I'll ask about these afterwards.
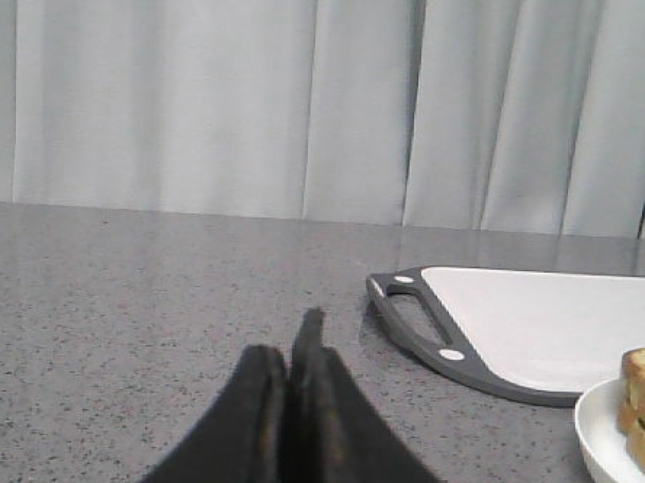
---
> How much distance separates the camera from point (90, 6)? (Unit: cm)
71.8 cm.
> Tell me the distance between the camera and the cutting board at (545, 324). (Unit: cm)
51.6 cm.
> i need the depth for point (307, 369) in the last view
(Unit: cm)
11.7 cm.
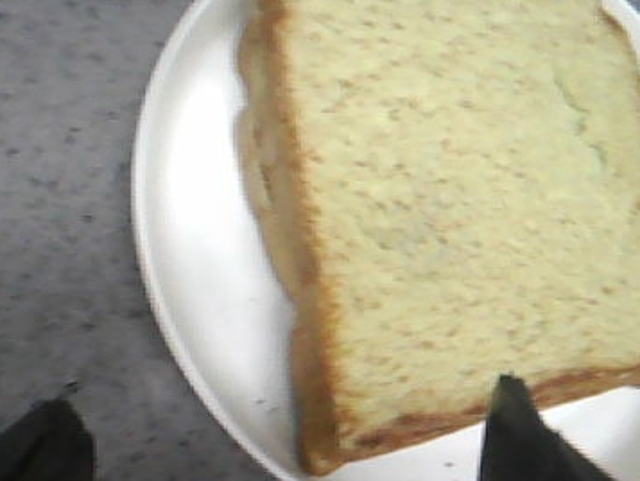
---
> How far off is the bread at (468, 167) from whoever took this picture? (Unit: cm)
22.3 cm.
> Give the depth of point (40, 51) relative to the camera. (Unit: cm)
24.0 cm.
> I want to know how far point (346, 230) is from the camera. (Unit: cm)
20.7 cm.
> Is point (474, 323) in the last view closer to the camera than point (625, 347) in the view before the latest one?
Yes.
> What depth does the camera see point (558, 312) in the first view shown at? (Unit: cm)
54.4 cm.
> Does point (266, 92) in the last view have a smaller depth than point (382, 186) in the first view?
Yes.
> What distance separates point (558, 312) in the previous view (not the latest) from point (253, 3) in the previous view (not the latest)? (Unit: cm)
43.1 cm.
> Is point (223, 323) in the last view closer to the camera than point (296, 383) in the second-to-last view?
No.
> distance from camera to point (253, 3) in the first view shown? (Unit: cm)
73.1 cm.
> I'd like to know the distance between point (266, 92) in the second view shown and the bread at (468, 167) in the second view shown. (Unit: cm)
5.4 cm.
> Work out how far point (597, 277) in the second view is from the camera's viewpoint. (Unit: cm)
22.7 cm.
